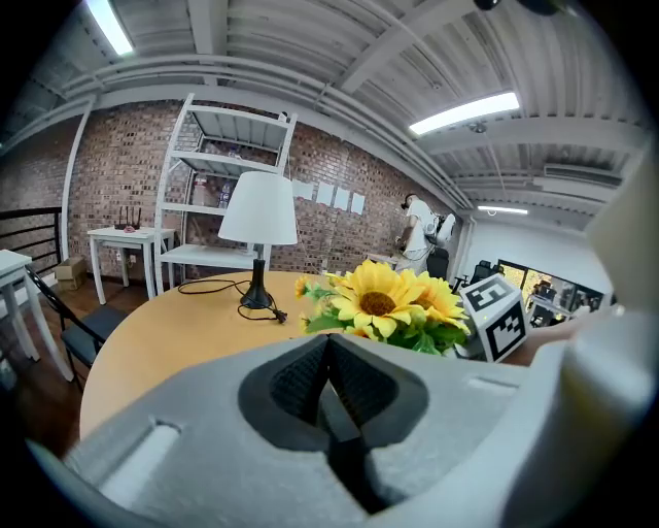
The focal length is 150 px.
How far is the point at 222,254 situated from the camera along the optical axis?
1.327 meters

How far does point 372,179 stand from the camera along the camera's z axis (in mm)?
2277

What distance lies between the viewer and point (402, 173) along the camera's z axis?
2.516 metres

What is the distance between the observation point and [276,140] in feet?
4.409

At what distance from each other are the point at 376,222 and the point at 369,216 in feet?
0.622

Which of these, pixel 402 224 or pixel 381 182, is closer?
pixel 381 182

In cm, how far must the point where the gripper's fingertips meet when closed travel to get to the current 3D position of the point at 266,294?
39.8

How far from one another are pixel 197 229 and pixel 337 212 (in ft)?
5.891

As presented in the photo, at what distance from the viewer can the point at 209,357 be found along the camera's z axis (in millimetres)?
215

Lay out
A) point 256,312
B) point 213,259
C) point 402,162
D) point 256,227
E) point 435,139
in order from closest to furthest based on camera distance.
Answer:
1. point 256,227
2. point 256,312
3. point 213,259
4. point 435,139
5. point 402,162

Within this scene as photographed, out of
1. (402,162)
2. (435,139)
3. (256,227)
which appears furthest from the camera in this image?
(402,162)

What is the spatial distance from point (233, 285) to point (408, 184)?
3256 mm

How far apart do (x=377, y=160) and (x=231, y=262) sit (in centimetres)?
255.1

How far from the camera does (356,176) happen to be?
2.150 meters

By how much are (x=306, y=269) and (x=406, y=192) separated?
7.750 feet

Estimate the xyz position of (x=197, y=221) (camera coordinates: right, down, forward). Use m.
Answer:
(-1.479, -0.461, 1.400)

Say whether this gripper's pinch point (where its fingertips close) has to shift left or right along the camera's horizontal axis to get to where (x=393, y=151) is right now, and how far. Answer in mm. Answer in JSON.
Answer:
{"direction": "right", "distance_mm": 1129}

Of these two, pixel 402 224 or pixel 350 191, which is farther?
pixel 402 224

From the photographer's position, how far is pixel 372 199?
2366 mm

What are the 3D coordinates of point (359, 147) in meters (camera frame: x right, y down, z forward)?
(0.465, -1.754, 2.046)

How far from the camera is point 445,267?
87.02 inches

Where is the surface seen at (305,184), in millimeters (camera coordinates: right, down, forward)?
(-312, -1009, 1864)

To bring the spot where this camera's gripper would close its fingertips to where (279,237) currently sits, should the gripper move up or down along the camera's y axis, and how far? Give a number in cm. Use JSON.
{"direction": "up", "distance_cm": 11.1}

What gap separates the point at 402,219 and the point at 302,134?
2.230m

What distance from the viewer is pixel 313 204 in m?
1.985

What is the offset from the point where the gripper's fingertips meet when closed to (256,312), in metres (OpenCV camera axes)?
(-0.208, 0.086, 0.284)

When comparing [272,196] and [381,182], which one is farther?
[381,182]
